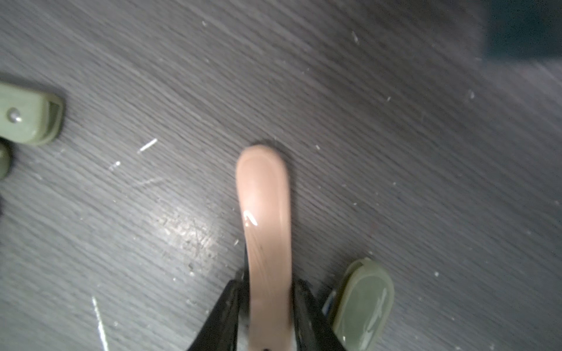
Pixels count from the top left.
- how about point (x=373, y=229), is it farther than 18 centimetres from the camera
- No.
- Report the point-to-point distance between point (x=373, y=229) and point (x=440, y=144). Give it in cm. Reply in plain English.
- It comes to 4.9 centimetres.
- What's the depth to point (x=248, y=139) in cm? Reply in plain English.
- Maybe 9.1 centimetres.
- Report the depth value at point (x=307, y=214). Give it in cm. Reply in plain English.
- Roughly 9.4 centimetres.
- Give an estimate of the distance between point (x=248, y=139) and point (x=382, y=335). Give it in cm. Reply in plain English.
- Roughly 11.3 centimetres in a straight line.
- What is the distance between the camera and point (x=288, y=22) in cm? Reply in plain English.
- 8.9 centimetres.
